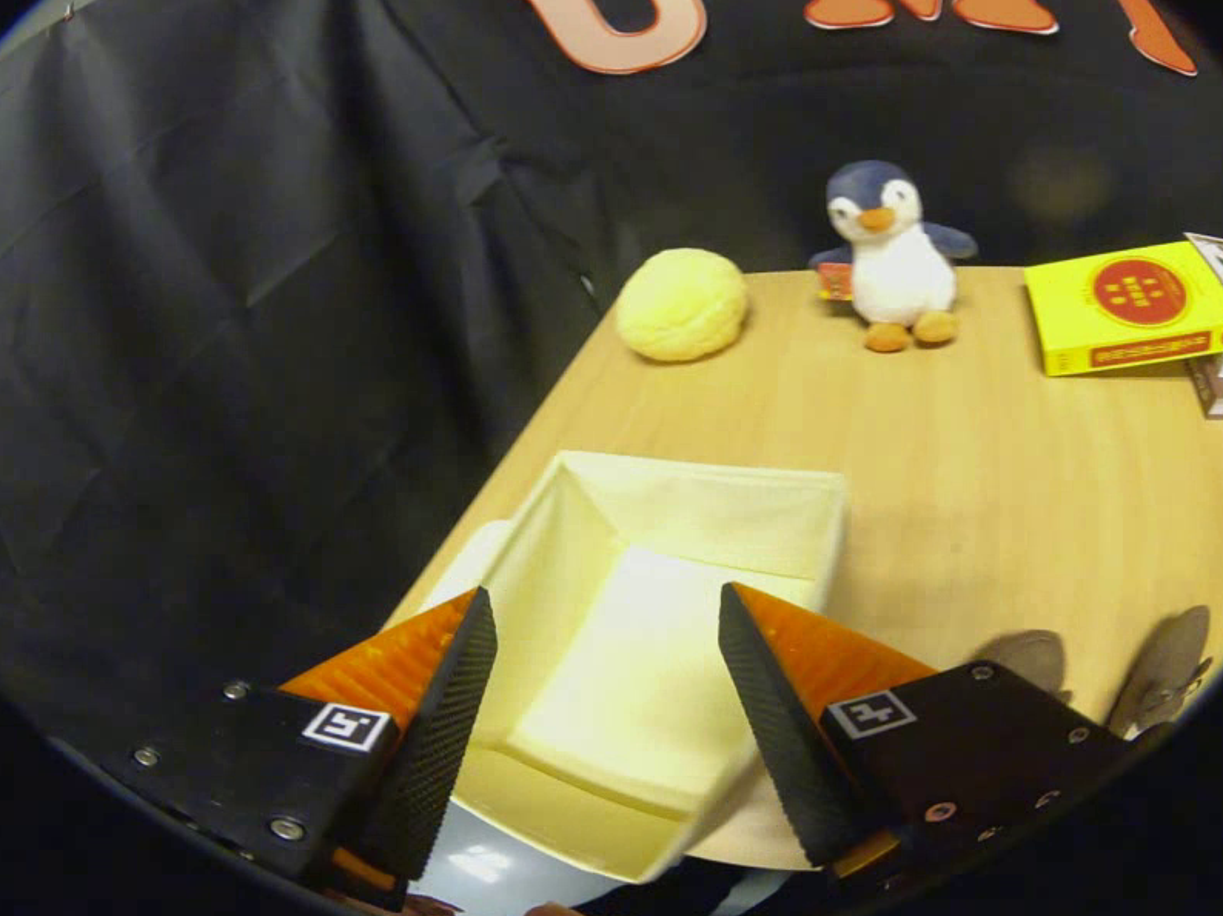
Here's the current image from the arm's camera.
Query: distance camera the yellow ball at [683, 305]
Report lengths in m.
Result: About 0.570m
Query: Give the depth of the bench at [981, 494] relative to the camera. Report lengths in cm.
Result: About 32.4cm
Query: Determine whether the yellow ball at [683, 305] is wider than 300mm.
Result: No
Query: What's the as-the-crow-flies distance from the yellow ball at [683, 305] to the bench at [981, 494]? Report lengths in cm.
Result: About 39.4cm
